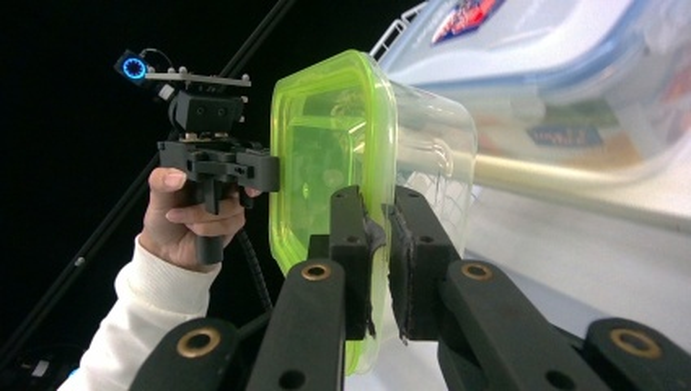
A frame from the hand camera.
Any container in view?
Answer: Yes.
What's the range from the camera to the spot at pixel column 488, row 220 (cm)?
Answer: About 44.6 cm.
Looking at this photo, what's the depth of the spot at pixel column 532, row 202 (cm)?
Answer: Close to 41.1 cm.
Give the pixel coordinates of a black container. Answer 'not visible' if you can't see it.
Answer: not visible
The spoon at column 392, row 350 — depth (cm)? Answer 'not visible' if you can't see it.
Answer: not visible
